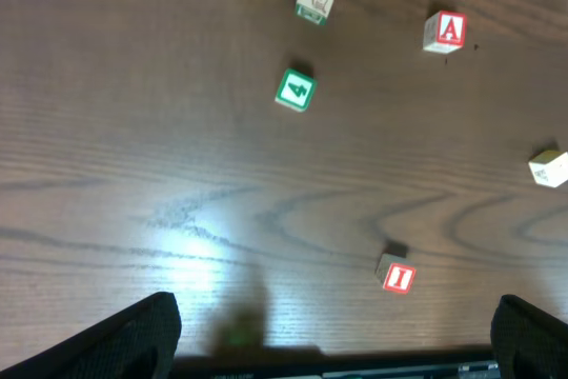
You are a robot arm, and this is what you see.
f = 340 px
Say the block at pixel x=551, y=166 is blown rightward. Does it drift toward the middle or the edge of the image?
1. the edge
2. the middle
1. the edge
If this photo were flipped vertically, top to bottom, would the block at pixel x=551, y=166 be on the right or left side of the red-marked cube at pixel x=394, y=273?
1. left
2. right
2. right
If you convert top-origin pixel y to y-up coordinates using y' = height - y, which has the larger y', the block at pixel x=551, y=166 or the red-marked cube at pixel x=394, y=273?
1. the block
2. the red-marked cube
1. the block
